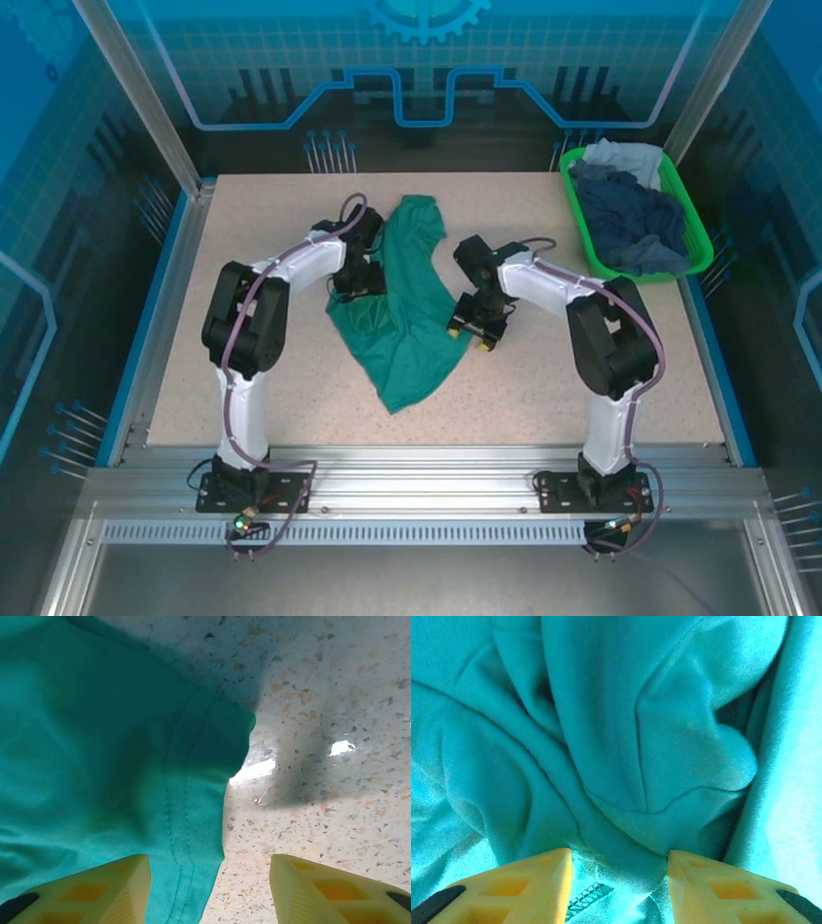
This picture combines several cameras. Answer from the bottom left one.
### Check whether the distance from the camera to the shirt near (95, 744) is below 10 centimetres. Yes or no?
yes

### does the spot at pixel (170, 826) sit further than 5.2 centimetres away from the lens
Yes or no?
yes

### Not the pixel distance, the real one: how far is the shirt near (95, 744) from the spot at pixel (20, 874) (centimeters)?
10.8 centimetres

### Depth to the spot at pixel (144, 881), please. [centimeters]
8.7 centimetres

